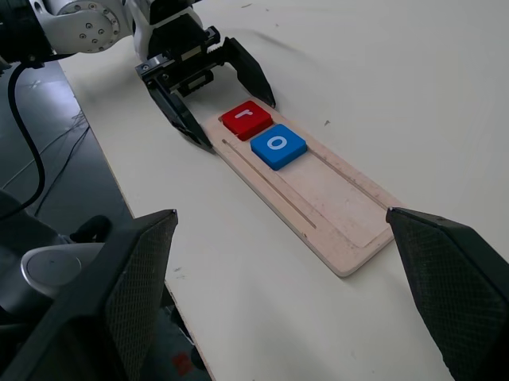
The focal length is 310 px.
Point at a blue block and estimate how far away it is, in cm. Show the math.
Pixel: (278, 146)
Opposite edges: (260, 157), (296, 134)
Span in pixels = sqrt((296 - 260)^2 + (157 - 134)^2) = 43 px
True span: about 3.3 cm
Distance from the camera = focal length * true span / span in pixels = 310 * 3.3 / 43 = 23.8 cm
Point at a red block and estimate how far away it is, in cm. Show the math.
Pixel: (248, 119)
Opposite edges: (230, 129), (264, 110)
Span in pixels = sqrt((264 - 230)^2 + (129 - 110)^2) = 39 px
True span: about 3.4 cm
Distance from the camera = focal length * true span / span in pixels = 310 * 3.4 / 39 = 27.0 cm
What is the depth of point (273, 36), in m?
0.344
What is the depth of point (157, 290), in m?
0.084
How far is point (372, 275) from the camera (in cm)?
18.1
